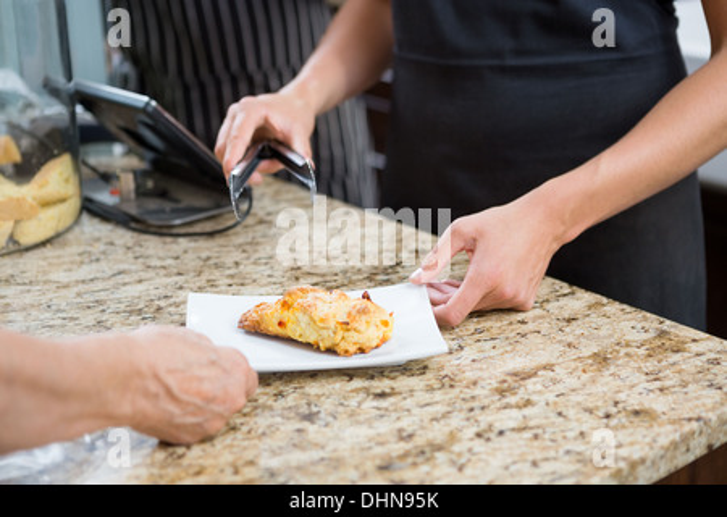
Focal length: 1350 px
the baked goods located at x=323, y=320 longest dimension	5in
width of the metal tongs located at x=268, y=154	3in
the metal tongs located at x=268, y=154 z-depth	53in
